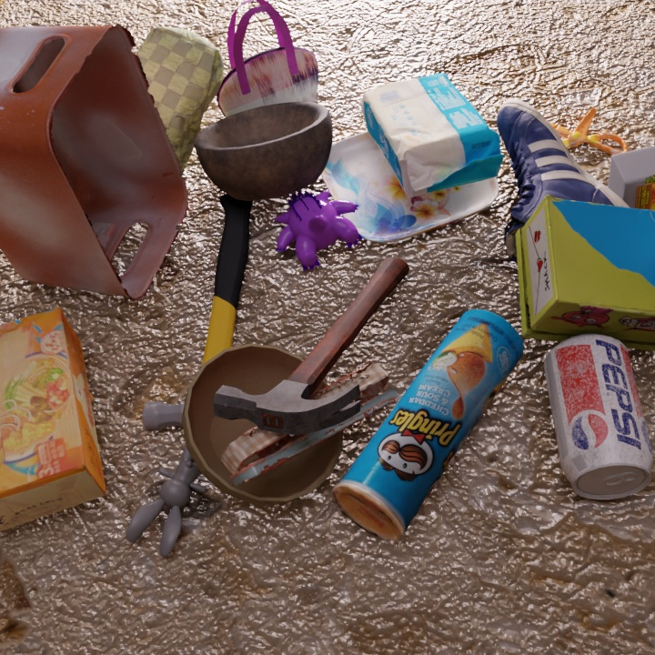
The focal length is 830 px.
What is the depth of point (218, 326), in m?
0.895
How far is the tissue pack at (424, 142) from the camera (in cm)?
97.8
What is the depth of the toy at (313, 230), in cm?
94.5
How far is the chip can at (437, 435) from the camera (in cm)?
76.6
